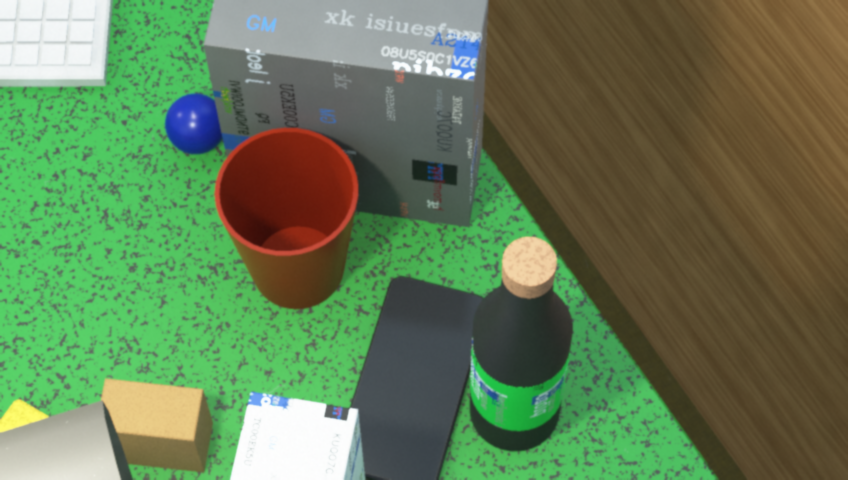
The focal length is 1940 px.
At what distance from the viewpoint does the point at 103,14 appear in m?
1.402

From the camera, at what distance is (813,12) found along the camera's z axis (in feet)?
5.032

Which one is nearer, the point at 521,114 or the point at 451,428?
the point at 451,428

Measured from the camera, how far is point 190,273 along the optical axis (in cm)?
132.8

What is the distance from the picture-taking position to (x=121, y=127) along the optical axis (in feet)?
4.521

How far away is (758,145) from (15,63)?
703 mm

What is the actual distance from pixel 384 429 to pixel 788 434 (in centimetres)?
89.2

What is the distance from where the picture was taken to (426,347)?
129.5 centimetres

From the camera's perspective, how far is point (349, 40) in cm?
117.3

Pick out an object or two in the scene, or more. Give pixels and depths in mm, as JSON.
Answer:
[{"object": "box", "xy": [362, 91], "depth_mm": 1194}, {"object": "ball", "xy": [193, 124], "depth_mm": 1333}]

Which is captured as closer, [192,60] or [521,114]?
[192,60]

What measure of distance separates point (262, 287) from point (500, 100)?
1125 mm

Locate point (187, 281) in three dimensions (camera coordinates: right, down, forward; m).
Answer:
(-0.162, 0.028, 1.326)

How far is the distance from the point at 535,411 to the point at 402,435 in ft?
0.343

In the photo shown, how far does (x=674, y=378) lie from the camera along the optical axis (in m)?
2.305

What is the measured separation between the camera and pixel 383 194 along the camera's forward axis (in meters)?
1.317

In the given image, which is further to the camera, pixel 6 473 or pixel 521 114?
pixel 521 114

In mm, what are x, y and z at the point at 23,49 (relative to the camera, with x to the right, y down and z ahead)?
(-286, -136, 1387)
